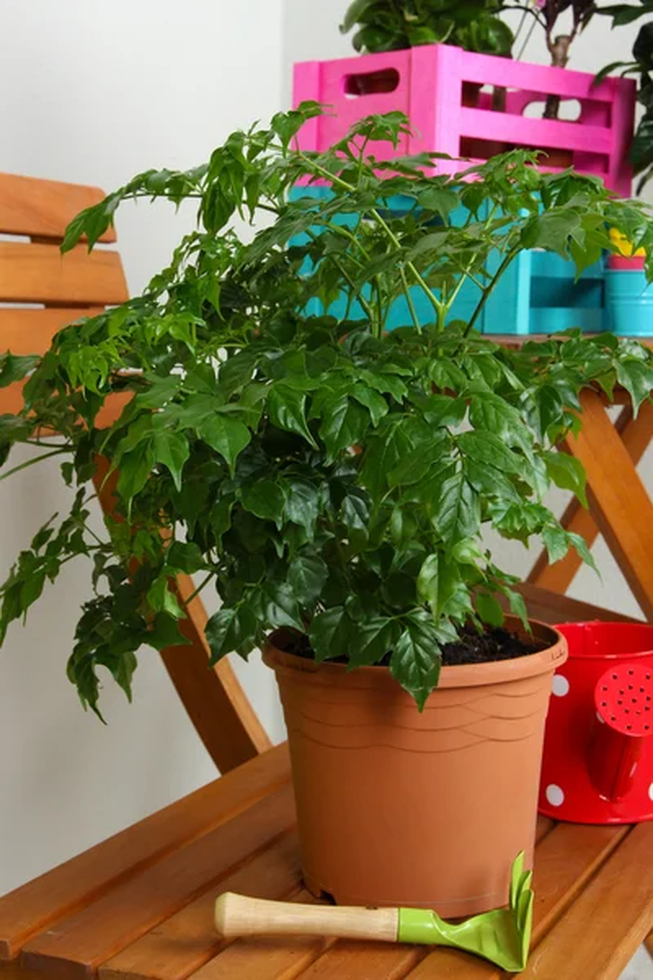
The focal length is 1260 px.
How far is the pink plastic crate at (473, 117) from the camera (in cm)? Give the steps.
Opposite edges: (291, 87), (632, 134)
Actual size ≈ 38.4 cm
Apparent size = √((632 - 291)² + (134 - 87)²) = 344 px
Depth = focal length × actual size / apparent size = 1260 × 38.4 / 344 = 140.7 cm
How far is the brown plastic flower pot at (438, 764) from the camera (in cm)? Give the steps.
Opposite edges: (262, 653), (567, 653)
Actual size ≈ 19.8 cm
Apparent size = 567 - 262 = 305 px
Depth = focal length × actual size / apparent size = 1260 × 19.8 / 305 = 81.8 cm
